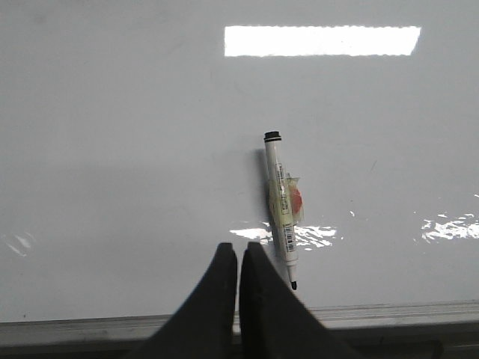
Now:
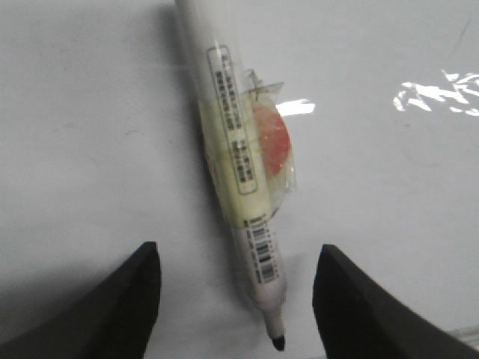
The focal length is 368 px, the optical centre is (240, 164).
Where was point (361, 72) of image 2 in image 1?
[331, 178]
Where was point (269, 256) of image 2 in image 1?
[291, 241]
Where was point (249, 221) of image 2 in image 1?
[285, 224]
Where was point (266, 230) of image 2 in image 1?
[291, 230]
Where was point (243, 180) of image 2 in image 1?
[283, 209]
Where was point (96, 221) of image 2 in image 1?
[223, 227]
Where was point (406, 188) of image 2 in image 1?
[353, 229]
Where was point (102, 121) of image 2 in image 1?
[231, 187]
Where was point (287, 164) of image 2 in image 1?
[300, 209]
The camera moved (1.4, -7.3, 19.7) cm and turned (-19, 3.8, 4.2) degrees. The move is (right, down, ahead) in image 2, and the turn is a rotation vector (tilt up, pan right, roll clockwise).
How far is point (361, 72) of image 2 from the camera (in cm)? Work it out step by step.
Match in image 1: (331, 178)
Lens distortion: small
With the camera's turn undone = (331, 178) rotated by (19, -3.8, -4.2) degrees = (305, 47)
Disparity in x = 305 - 361 = -56 px
Pixels from centre = 305 - 240 = 65 px
Depth = (focal length × move right - pixels from centre × move ahead) / disparity = (368 × 1.4 - 65 × 19.7) / (-56) = (515.2 - 1280.5) / (-56) = -765.3 / (-56) = 13.7 cm
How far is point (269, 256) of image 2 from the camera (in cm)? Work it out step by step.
Match in image 1: (291, 241)
Lens distortion: small
With the camera's turn undone = (291, 241) rotated by (19, -3.8, -4.2) degrees = (267, 115)
Disparity in y = 115 - 256 = -141 px
Pixels from centre = 115 - 164 = -49 px
Depth = (focal length × move down - pixels from centre × move ahead) / disparity = (368 × (-7.3) - (-49) × 19.7) / (-141) = (-2686.4 - (-965.3)) / (-141) = -1721.1 / (-141) = 12.2 cm
